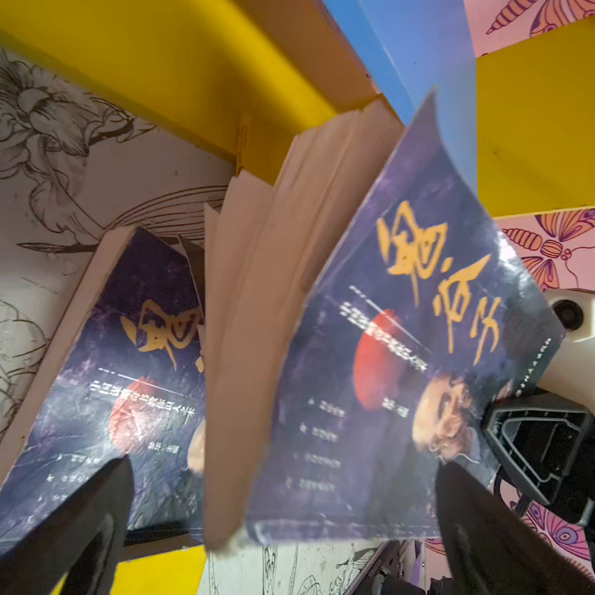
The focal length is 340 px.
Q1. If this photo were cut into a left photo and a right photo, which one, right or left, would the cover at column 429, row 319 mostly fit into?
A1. right

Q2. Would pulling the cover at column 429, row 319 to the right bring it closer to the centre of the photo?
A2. no

